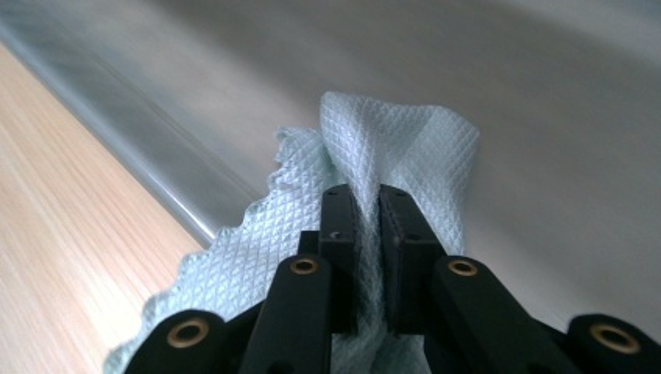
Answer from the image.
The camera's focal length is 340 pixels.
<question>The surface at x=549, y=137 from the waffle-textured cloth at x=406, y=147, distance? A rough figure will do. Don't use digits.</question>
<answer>Seven centimetres</answer>
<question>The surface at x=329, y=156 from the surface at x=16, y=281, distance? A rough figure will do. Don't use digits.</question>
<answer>Eleven centimetres</answer>
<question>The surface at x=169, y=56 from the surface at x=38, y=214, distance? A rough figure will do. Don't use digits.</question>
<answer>Nine centimetres</answer>
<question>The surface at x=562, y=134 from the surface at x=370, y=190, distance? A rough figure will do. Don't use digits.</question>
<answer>Ten centimetres</answer>
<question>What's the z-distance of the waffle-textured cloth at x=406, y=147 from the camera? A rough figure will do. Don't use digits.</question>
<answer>Eleven centimetres</answer>
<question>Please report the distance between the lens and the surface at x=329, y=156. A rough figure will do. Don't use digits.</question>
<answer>Eleven centimetres</answer>
